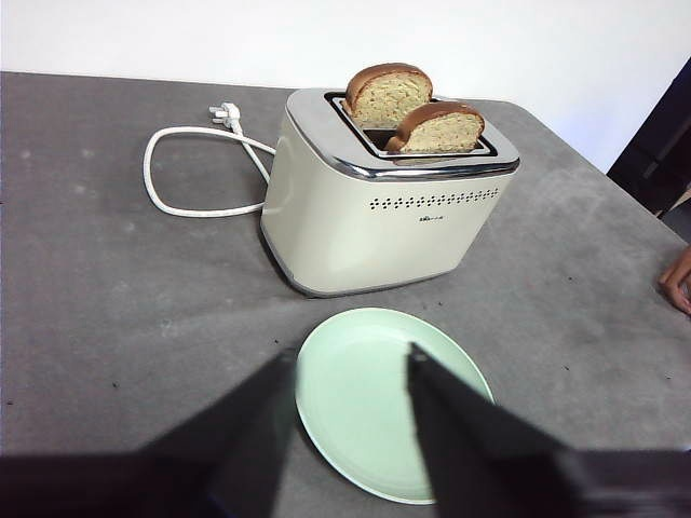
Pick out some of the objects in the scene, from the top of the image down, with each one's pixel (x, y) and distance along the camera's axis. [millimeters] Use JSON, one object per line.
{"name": "bread slice", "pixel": [379, 96], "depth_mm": 493}
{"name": "bread slice", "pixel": [446, 126], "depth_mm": 459}
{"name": "white toaster", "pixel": [342, 214], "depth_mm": 446}
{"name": "light green plate", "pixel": [352, 399], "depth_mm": 458}

